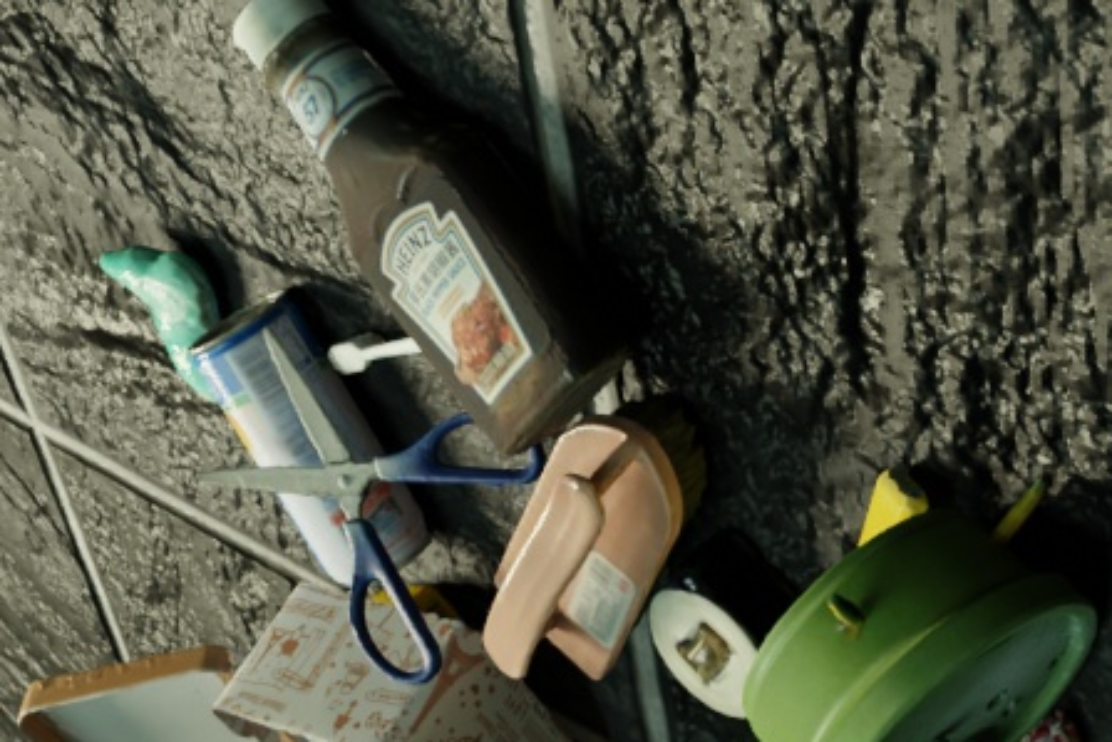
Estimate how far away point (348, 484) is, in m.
0.969
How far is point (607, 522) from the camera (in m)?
0.865
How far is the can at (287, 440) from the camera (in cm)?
104.0
